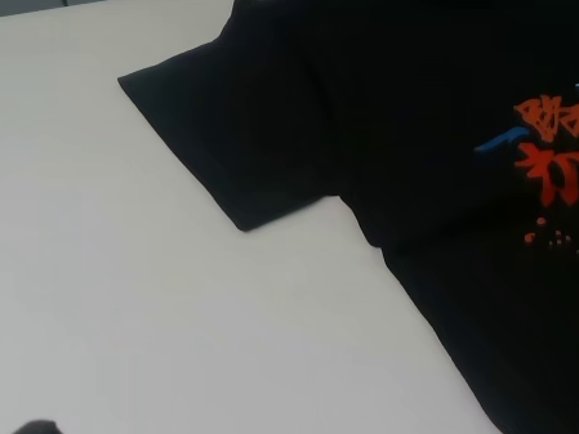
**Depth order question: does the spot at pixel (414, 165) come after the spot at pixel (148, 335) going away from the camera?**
yes

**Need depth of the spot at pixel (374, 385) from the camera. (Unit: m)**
0.417

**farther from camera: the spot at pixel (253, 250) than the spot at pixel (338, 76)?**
no

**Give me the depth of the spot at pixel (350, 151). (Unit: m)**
0.530

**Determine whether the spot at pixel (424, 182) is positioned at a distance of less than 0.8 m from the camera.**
yes

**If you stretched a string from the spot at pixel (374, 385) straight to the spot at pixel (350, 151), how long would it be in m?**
0.176

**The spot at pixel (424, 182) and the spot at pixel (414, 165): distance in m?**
0.017

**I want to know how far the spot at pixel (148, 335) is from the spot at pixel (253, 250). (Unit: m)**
0.084

